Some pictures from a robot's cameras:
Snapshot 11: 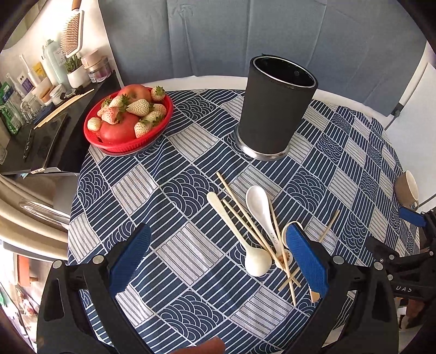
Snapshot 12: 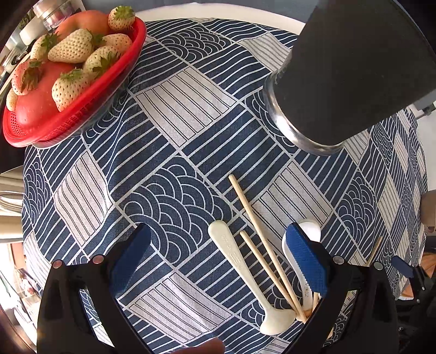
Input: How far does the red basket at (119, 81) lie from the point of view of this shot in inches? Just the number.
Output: 3.9
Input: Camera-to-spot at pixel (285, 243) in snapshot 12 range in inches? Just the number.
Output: 5.3
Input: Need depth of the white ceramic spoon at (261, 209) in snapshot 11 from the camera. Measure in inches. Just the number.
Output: 9.8
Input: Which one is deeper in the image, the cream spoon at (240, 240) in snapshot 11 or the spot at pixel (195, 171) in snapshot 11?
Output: spot at pixel (195, 171) in snapshot 11
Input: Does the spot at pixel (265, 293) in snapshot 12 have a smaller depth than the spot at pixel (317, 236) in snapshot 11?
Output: Yes
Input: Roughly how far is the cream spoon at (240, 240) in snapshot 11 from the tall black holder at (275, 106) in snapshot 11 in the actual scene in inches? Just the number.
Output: 7.7
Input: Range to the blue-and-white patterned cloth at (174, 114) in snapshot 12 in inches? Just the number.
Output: 5.7
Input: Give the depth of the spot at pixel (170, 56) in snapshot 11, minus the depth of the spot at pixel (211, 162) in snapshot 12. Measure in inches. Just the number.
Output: 8.8
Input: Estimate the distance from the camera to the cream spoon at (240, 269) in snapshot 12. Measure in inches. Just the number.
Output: 4.9
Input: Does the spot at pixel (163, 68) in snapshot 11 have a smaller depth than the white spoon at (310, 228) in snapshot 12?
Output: No
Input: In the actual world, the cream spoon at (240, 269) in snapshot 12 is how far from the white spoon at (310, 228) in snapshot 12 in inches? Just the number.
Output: 2.9
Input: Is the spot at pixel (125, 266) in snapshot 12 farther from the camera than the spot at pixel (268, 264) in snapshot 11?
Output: No
